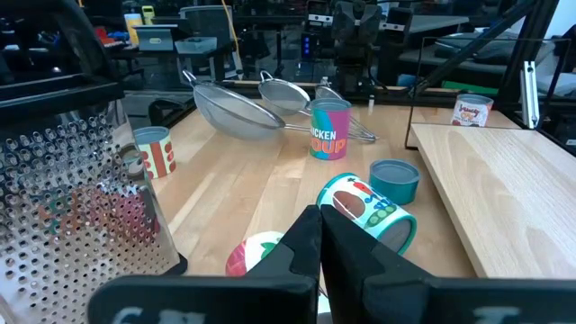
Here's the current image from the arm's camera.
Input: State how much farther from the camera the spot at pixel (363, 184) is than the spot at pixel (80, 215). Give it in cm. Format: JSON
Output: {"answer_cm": 10.7}
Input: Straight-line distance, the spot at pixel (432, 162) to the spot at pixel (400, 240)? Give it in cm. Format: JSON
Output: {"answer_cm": 13.8}
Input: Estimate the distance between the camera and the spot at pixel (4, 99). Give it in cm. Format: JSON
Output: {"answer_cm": 15.8}
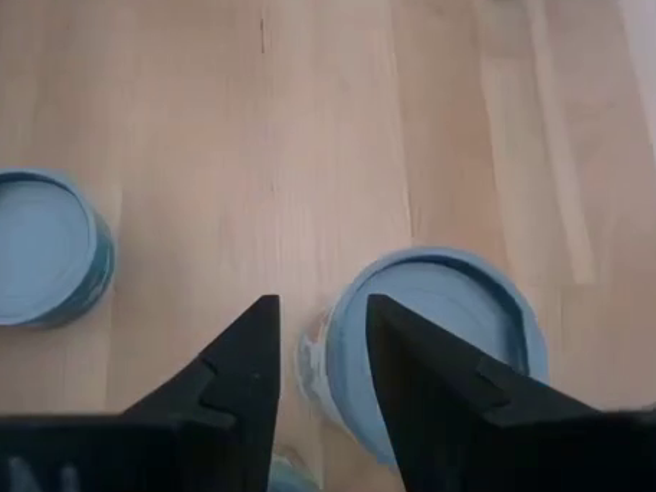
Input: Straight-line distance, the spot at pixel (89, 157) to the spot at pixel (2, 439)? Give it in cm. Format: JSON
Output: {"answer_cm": 21.7}
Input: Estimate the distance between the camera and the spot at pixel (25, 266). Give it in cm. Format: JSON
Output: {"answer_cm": 17.5}
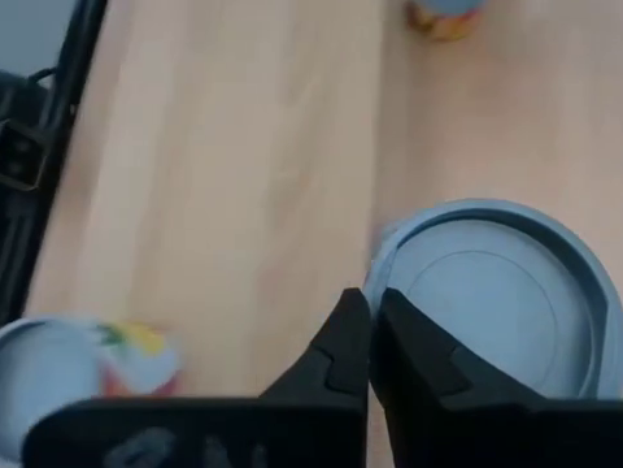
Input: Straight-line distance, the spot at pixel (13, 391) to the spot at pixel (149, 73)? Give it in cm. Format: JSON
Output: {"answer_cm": 22.6}
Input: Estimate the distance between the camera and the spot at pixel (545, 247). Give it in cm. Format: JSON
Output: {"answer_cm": 11.4}
